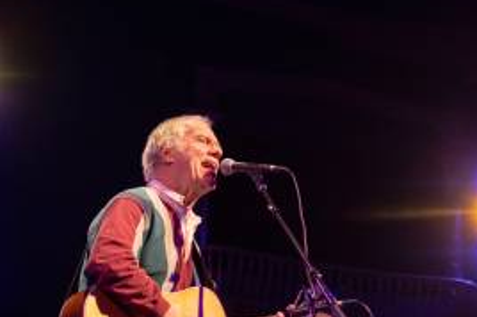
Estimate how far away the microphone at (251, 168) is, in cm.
338.7
